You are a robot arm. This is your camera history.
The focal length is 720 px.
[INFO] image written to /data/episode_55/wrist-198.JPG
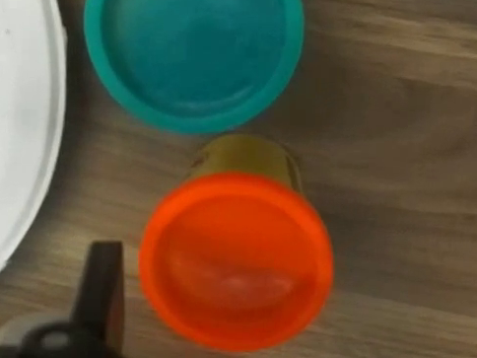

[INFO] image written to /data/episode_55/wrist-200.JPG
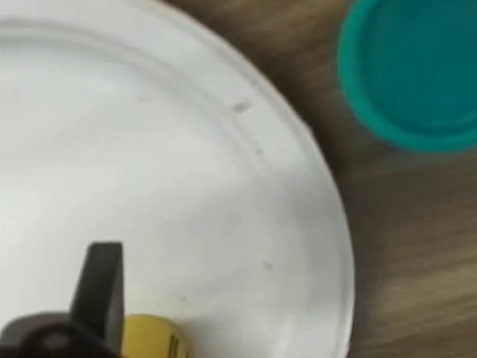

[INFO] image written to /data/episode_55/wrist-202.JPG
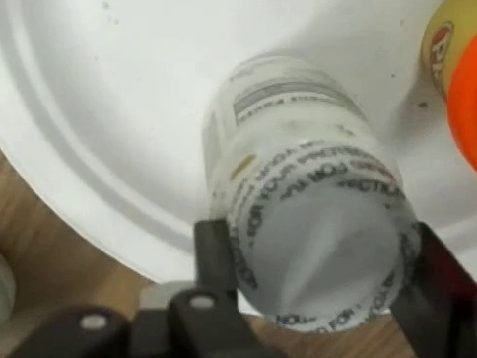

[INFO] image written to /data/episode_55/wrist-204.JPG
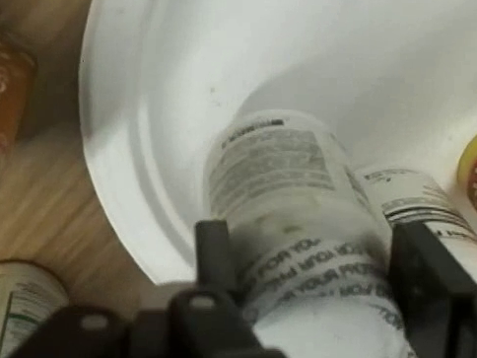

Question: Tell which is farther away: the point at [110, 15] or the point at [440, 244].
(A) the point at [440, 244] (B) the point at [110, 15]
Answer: B

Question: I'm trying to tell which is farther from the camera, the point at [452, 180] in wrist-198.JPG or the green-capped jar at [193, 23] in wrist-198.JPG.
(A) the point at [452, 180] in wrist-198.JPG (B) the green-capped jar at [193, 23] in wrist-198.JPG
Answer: A

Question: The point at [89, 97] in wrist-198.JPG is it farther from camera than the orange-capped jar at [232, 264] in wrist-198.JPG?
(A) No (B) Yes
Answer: B

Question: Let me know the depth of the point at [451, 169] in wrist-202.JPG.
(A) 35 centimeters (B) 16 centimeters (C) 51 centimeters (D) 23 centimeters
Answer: D

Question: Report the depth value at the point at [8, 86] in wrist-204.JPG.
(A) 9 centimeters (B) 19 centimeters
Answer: B

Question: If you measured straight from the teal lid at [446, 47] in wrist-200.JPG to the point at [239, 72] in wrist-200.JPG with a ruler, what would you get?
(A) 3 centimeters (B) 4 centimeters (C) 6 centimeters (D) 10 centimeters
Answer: C

